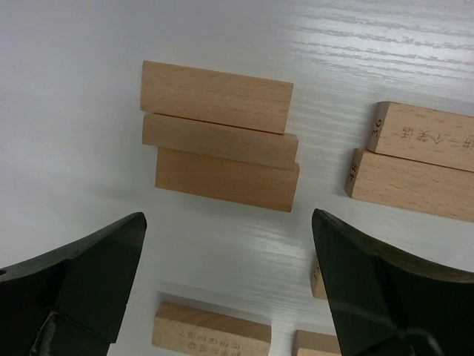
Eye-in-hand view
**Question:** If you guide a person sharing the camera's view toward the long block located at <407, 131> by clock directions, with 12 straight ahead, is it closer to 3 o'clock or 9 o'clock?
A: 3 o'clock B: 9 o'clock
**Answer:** A: 3 o'clock

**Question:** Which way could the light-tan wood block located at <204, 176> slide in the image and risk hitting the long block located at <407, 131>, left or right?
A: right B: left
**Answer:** A: right

